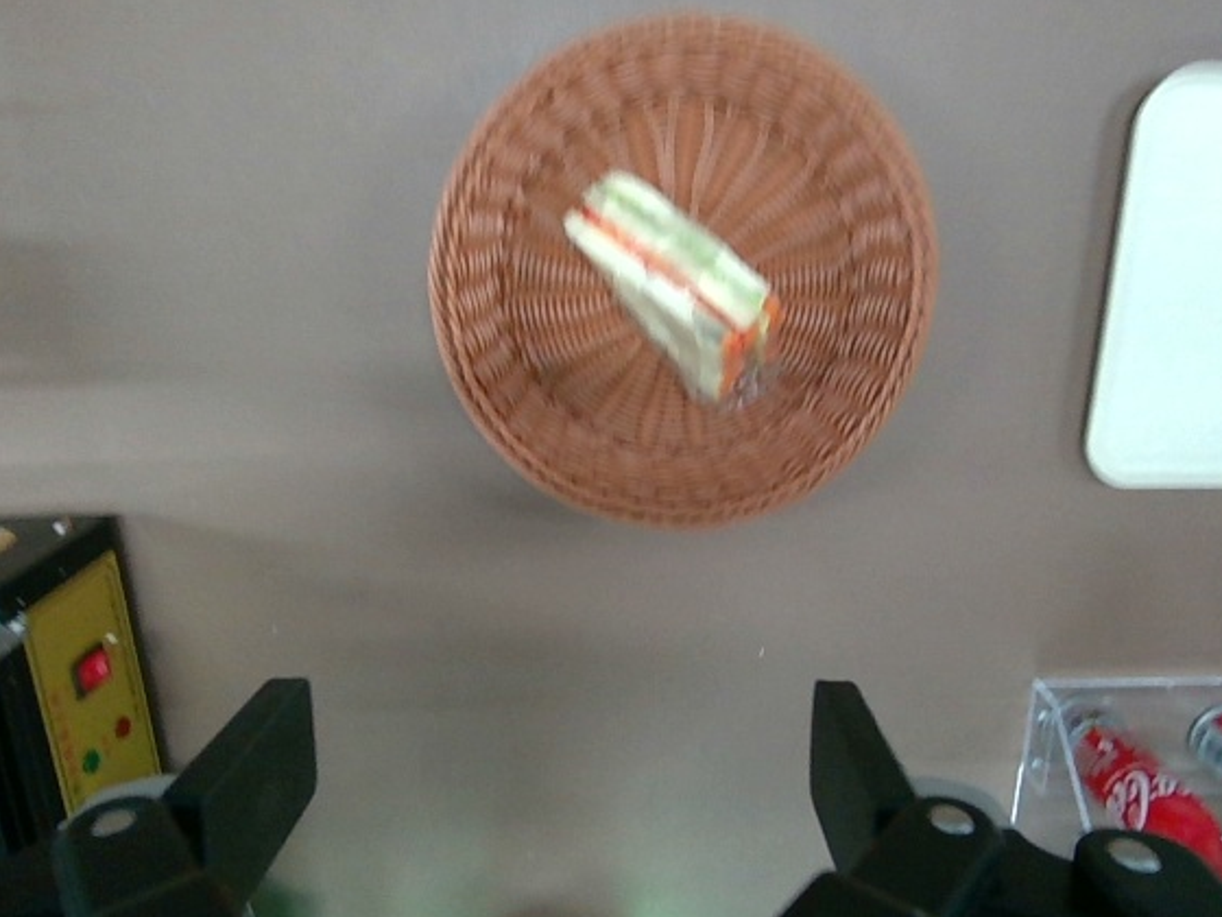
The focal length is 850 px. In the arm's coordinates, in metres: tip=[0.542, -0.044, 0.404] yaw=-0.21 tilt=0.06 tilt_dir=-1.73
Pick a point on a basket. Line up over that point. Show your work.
Basket: pixel (819, 204)
Where the gripper would land: (607, 365)
Error right in the picture ≈ 0.132 m
Error up in the picture ≈ 0.099 m
Picture right, in the arm's axes = (cos(yaw), sin(yaw)) = (cos(-0.21), sin(-0.21)) = (0.978, -0.208)
Picture up, in the arm's axes = (-sin(yaw), cos(yaw)) = (0.208, 0.978)
Move = error right × picture right + error up × picture up = 0.132 × (0.978, -0.208) + 0.099 × (0.208, 0.978) = (0.150, 0.069) m
Goal = tip + move = (0.542, -0.044) + (0.150, 0.069) = (0.692, 0.025) m
Length of the move = √(0.150² + 0.069²) = 0.165 m
Lined up before the move (within 0.02 m)? 0.165 ≥ 0.02, so no
